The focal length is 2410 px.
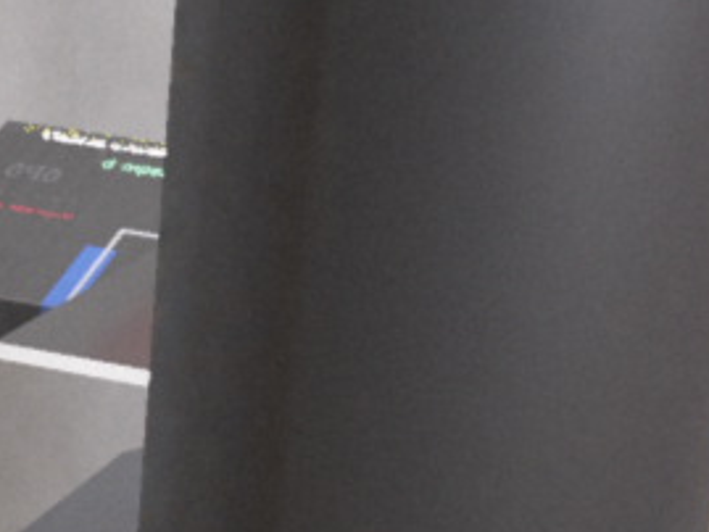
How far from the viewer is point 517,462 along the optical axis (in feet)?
0.780

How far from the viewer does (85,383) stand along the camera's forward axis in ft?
1.346

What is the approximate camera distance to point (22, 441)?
0.420 metres

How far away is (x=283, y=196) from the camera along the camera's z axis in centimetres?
23.4

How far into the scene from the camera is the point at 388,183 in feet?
0.750
